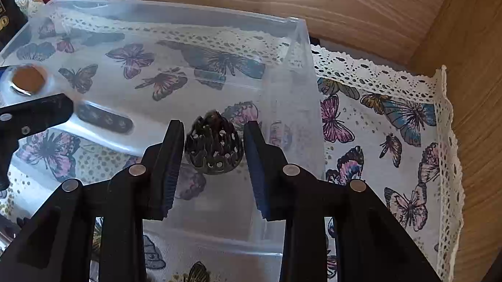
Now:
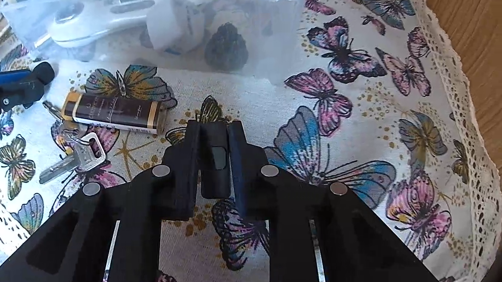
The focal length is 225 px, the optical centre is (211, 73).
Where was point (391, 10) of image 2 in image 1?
[413, 120]
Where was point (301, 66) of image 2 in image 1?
hidden
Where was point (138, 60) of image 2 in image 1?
hidden
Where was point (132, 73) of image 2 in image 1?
hidden
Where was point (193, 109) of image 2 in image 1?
[180, 272]
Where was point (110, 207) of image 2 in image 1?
on the gripper
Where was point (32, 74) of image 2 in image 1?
moved
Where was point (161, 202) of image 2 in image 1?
on the gripper
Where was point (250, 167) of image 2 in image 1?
on the gripper
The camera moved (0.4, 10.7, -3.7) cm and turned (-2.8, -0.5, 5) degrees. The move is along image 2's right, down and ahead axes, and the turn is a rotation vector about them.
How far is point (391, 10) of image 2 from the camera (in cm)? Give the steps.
Match in image 1: (413, 120)
Lens distortion: too large to triangulate
Depth by eye ≈ 21.2 cm
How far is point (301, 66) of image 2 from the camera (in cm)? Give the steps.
Match in image 1: hidden, so can't triangulate
Depth by eye ≈ 16.9 cm
